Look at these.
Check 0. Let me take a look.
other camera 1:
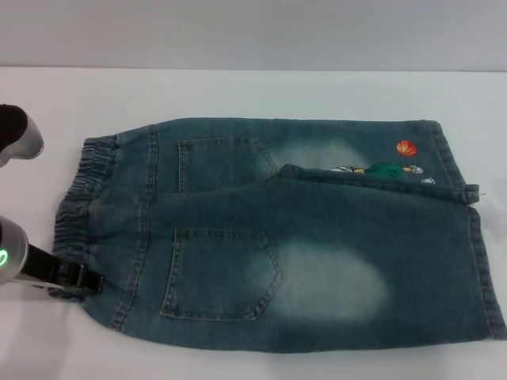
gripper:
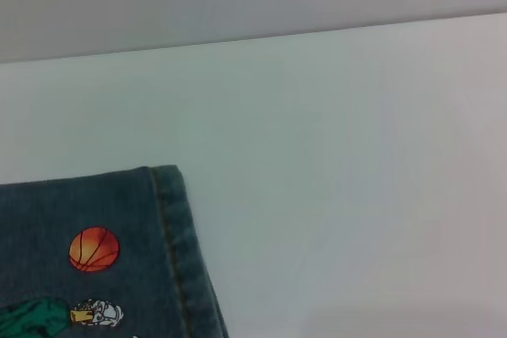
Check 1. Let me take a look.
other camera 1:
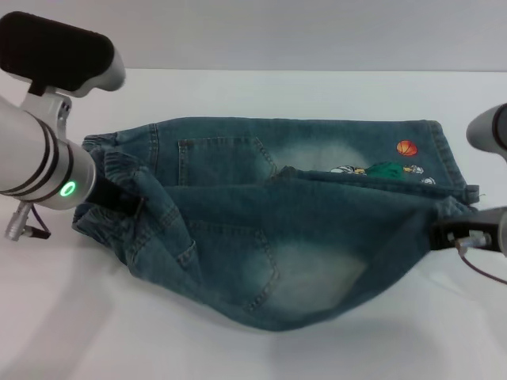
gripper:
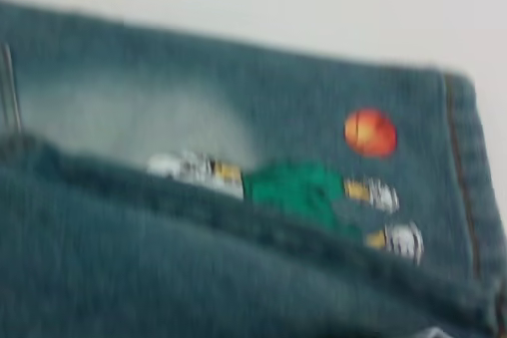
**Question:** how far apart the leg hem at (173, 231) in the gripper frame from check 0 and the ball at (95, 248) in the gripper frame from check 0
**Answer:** roughly 0.044 m

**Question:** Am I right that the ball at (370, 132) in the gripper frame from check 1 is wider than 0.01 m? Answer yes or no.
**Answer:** yes

